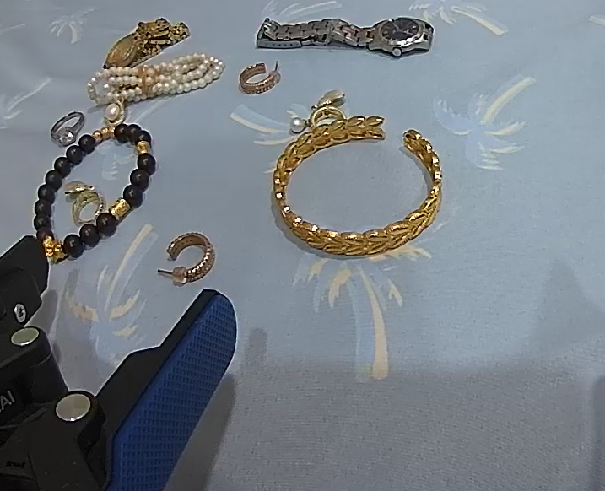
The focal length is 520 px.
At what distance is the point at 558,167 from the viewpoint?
167 mm

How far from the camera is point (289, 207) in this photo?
17.9 cm

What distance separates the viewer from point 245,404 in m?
0.145

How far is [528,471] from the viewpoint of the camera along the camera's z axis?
0.378 feet

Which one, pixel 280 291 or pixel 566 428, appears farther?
pixel 280 291

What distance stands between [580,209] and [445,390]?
0.251 ft

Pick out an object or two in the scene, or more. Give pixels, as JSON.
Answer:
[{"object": "gold leaf-pattern cuff bangle", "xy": [361, 186]}]

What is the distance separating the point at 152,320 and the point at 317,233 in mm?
63

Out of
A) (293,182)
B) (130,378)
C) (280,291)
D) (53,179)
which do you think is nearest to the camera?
(130,378)

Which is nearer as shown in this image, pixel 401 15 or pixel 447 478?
pixel 447 478

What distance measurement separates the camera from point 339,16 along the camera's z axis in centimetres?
25.5

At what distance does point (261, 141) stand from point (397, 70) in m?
0.069

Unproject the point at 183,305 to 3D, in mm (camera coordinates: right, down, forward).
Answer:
(-40, 20, 169)

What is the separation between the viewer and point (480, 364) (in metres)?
0.135

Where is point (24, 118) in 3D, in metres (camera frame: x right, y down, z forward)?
(-0.162, -0.061, 0.261)

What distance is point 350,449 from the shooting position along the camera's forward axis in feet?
0.430

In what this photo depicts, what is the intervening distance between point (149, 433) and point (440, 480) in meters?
0.074

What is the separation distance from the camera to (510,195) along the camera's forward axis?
0.165 m
